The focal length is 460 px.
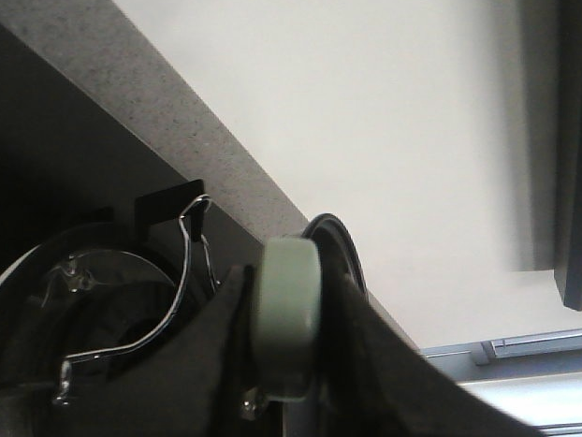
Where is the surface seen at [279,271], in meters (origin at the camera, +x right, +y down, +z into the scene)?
(-0.003, 0.012, 0.107)

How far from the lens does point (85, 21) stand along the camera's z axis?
31.1cm

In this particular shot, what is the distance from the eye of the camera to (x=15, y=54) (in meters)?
0.247

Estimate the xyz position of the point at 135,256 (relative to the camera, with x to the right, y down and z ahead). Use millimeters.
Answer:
(-92, 23, 274)

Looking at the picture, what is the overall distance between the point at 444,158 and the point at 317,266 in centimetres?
44.2

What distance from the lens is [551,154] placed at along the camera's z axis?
0.506 metres

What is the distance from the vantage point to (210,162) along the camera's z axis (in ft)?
1.396

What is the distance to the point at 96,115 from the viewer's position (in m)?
0.294

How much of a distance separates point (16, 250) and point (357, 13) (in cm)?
28.5

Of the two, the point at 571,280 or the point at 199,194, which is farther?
the point at 571,280

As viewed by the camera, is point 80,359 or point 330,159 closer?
point 80,359

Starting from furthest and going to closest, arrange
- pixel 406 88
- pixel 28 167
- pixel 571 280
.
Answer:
pixel 571 280, pixel 406 88, pixel 28 167

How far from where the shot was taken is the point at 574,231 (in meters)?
0.538

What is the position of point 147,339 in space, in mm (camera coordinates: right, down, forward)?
(-69, 58, 224)

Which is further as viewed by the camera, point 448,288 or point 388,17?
point 448,288

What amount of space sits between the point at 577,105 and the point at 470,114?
0.092m

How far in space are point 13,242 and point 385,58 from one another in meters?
0.309

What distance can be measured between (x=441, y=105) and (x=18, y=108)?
0.353 m

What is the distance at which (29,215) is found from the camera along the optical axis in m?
0.235

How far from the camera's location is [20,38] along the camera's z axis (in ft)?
0.835

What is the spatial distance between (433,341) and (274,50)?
0.933 m

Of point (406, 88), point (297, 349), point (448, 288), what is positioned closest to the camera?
point (297, 349)

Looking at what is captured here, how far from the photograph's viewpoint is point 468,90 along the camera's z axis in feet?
1.387
